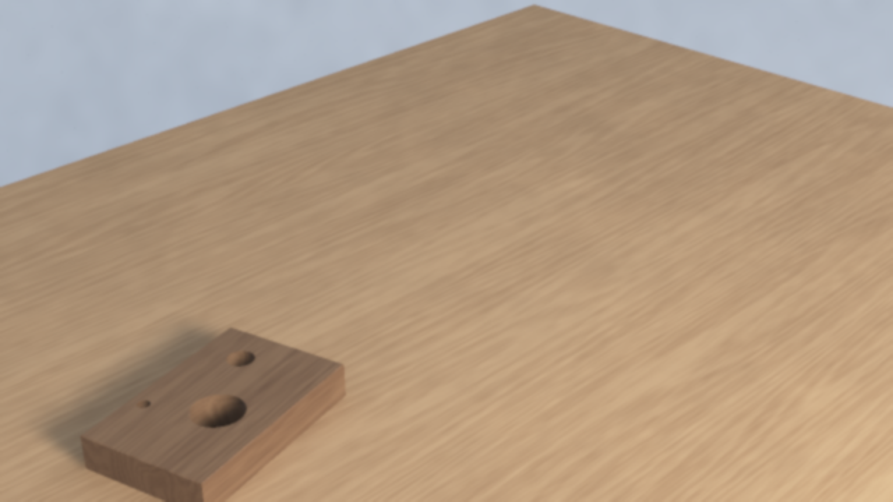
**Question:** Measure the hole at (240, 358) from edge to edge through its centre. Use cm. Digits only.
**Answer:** 1.4

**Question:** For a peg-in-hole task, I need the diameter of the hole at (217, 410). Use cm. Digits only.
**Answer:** 2.7

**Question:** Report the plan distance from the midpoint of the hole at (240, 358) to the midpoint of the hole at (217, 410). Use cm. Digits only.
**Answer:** 4.4

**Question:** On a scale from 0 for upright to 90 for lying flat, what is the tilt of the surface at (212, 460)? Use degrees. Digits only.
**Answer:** 90

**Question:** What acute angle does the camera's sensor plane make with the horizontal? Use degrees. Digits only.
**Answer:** 62

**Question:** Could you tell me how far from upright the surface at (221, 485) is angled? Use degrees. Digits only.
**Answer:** 0

